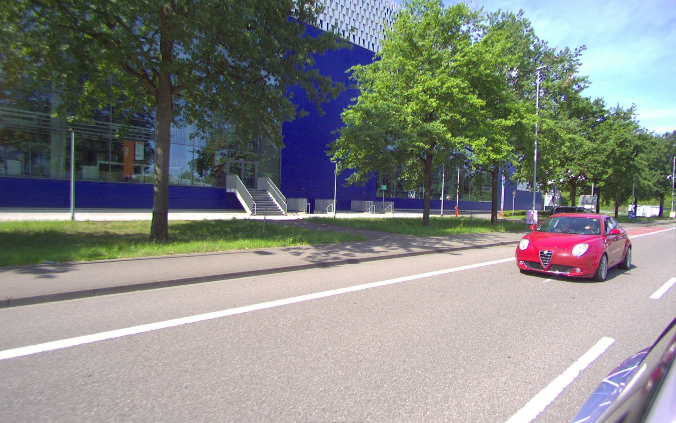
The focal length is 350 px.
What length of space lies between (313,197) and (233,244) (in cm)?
2316

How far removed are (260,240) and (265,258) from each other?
2.77m

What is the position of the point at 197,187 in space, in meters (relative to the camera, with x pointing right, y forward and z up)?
(-10.36, 26.60, 1.46)

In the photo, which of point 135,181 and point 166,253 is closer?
point 166,253

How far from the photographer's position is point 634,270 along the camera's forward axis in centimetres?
884

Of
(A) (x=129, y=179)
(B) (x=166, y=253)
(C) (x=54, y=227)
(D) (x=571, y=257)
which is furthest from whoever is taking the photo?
(A) (x=129, y=179)

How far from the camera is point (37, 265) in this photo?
23.2ft

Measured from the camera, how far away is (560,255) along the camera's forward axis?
7.48m

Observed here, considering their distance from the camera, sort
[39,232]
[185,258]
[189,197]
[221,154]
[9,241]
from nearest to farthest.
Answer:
1. [185,258]
2. [9,241]
3. [39,232]
4. [189,197]
5. [221,154]

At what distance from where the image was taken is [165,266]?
7.42m

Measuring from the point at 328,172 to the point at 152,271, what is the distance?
28.3 m

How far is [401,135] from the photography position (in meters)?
18.2

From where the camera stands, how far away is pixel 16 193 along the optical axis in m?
20.1

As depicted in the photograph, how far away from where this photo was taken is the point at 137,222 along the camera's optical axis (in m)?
16.5

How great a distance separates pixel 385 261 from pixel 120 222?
13060 mm

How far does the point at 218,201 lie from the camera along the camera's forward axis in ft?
90.8

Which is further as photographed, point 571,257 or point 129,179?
point 129,179

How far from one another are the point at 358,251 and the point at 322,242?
6.22 ft

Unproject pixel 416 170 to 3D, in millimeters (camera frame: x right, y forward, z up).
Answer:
(6362, 26851, 2749)

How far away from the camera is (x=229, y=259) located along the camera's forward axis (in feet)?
27.5

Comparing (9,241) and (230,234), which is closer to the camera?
(9,241)

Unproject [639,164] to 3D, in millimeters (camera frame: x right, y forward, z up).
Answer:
(31541, 36006, 4226)

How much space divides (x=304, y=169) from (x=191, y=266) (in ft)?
84.4
